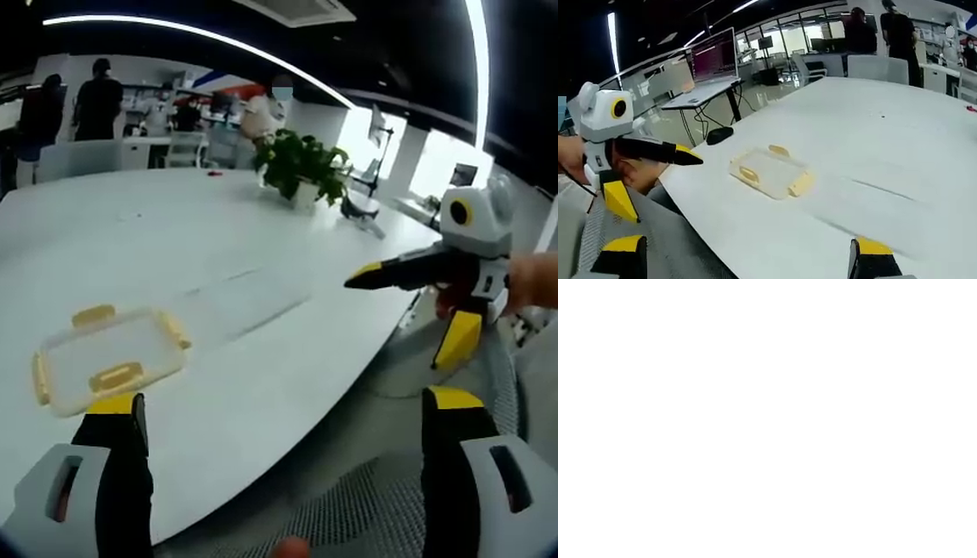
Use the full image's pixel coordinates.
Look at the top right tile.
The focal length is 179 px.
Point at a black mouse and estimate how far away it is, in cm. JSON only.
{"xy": [718, 135], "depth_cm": 59.5}
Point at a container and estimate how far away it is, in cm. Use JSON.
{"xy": [772, 173], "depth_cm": 37.9}
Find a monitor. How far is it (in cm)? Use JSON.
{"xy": [715, 54], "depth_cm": 76.8}
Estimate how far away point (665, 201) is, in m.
0.435
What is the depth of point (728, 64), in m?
0.727
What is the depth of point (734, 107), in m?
0.962
